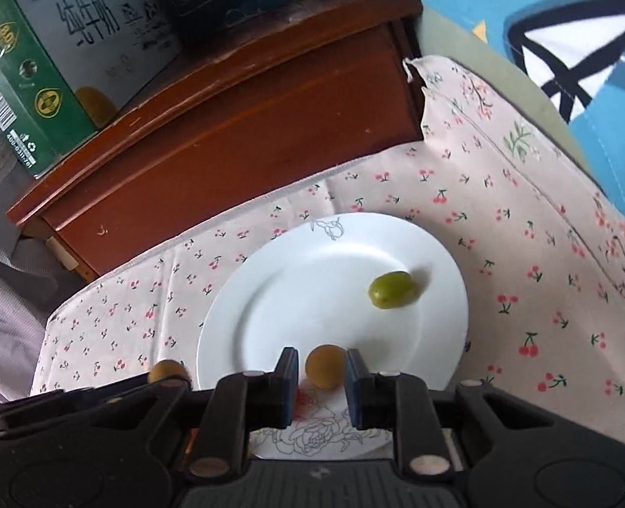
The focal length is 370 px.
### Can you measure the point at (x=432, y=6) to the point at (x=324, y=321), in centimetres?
26.3

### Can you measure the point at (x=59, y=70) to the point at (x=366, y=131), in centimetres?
30.7

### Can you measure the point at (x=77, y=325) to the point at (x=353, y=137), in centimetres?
40.7

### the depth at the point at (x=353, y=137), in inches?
14.4

